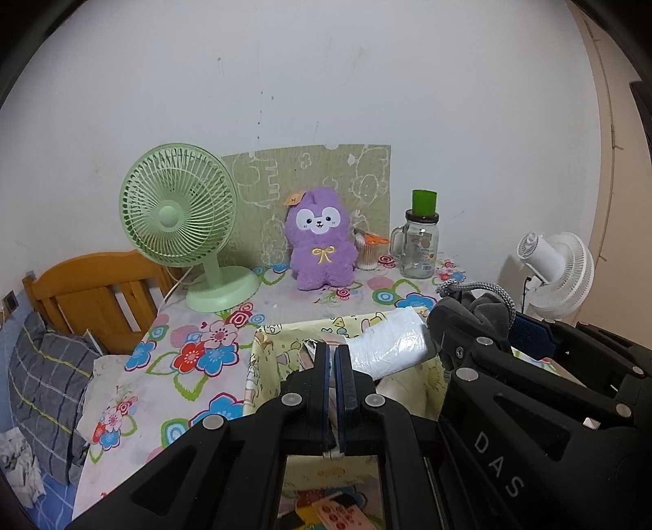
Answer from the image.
> the depth at the point at 225,296 (m)?
0.479
> Not the pixel distance, the real one: how far is the point at 168,232 from the point at 260,367 (m)?
0.271
> the point at 234,288 further than 0.3 metres from cam
(yes/no)
Yes.
> the point at 168,232 further than 0.21 metres from cam
(yes/no)
Yes.
> I'd like to know which is nearer the camera: the point at 203,216 or the point at 260,367.
point at 260,367
> What distance is there between the point at 311,93 and the point at 203,216 (m)?
0.371
> Between the point at 244,140 and the point at 234,288, how far is it (m)?
0.337
